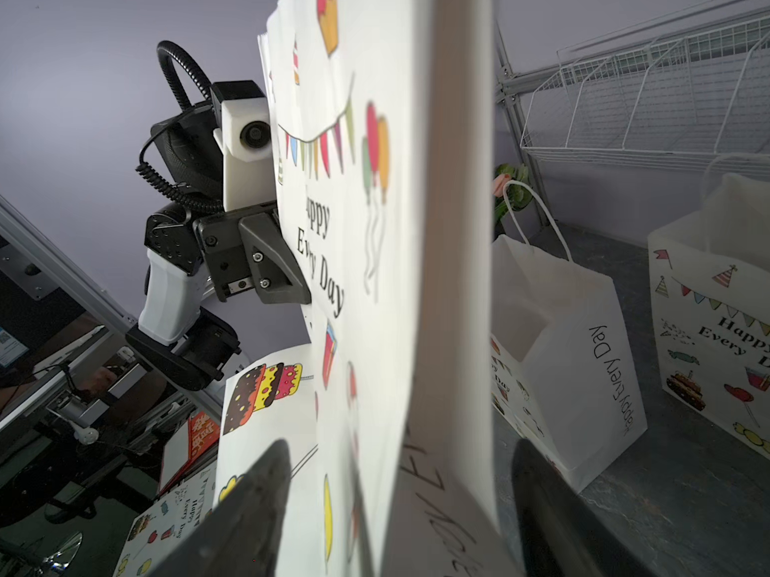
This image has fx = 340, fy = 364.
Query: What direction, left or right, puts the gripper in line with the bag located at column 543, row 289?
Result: Hmm, right.
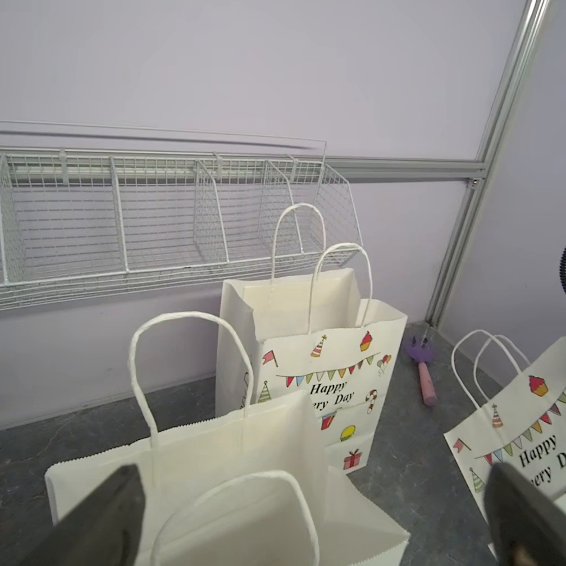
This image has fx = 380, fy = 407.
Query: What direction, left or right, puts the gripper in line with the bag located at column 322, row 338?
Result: Hmm, right.
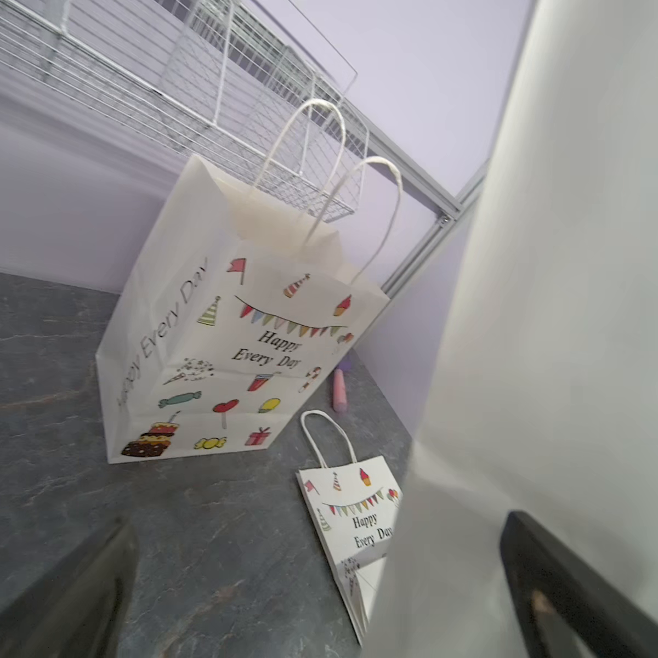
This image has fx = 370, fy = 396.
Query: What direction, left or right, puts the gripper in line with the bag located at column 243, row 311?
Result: Hmm, left.
